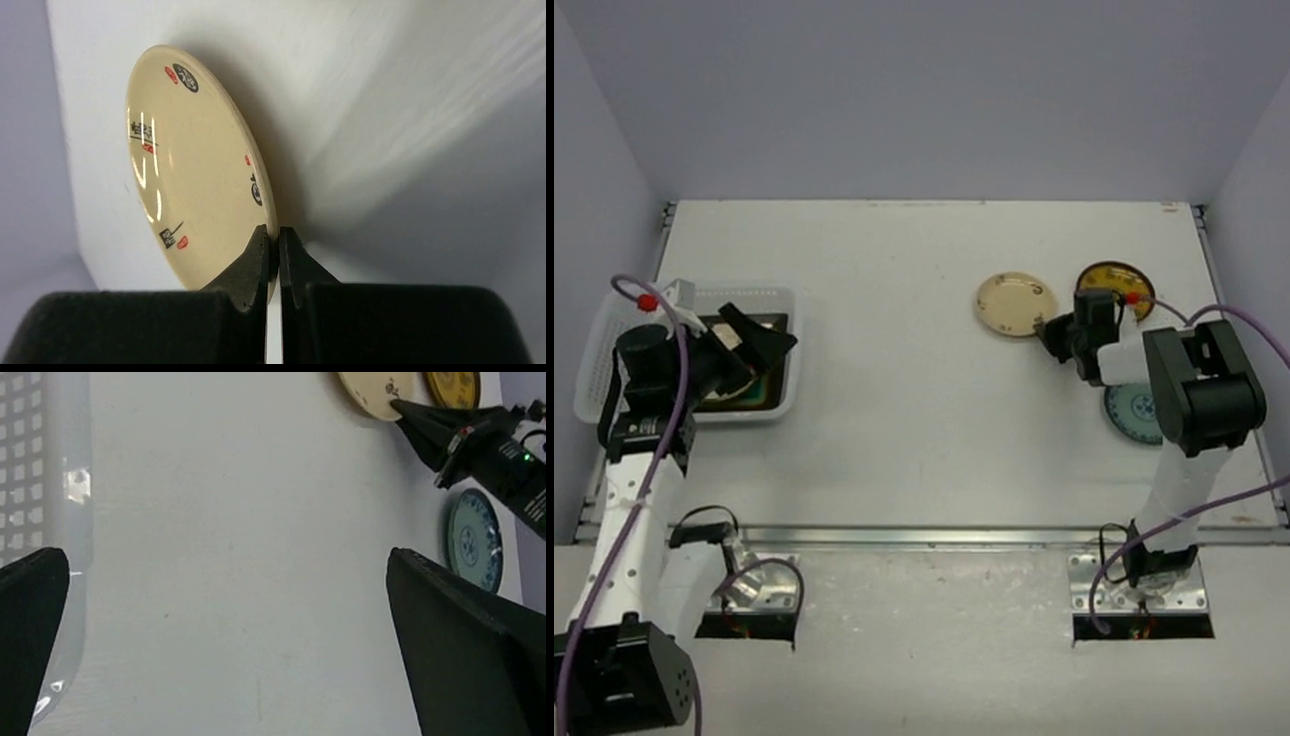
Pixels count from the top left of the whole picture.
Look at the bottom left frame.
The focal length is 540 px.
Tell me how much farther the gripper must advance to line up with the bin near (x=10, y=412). About 9.6 cm
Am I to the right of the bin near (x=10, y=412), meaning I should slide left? Yes
